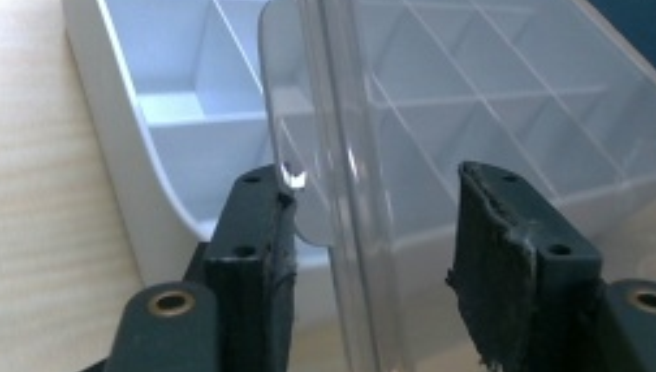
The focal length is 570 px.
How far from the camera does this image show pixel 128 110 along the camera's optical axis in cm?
18.5

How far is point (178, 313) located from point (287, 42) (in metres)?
0.06

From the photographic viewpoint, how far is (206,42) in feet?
0.91

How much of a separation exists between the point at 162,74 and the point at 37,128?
6.5 centimetres

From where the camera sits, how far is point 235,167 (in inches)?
9.46

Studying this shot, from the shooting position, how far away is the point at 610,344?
67mm

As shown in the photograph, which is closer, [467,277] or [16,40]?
[467,277]

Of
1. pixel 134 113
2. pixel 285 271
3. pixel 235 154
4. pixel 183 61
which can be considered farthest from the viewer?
pixel 183 61

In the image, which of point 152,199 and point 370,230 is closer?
point 370,230

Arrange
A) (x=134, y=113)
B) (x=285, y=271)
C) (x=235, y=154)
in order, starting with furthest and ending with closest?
1. (x=235, y=154)
2. (x=134, y=113)
3. (x=285, y=271)

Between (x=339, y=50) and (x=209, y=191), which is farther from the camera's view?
(x=209, y=191)

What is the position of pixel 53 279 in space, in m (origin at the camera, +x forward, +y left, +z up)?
(0.216, 0.105, -0.036)

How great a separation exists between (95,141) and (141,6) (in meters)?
0.07

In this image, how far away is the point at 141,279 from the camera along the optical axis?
0.739 feet

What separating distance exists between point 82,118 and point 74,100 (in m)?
0.01

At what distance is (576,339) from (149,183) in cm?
13.6

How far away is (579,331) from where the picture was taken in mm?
77

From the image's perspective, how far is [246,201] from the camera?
9.3 cm

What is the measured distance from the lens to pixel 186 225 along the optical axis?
0.16m

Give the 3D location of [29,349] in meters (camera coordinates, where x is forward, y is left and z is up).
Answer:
(0.198, 0.104, -0.057)

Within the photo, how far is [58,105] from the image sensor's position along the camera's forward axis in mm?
266

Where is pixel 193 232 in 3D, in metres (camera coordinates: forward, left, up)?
(0.160, 0.038, -0.013)

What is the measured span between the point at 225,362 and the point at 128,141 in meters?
0.14
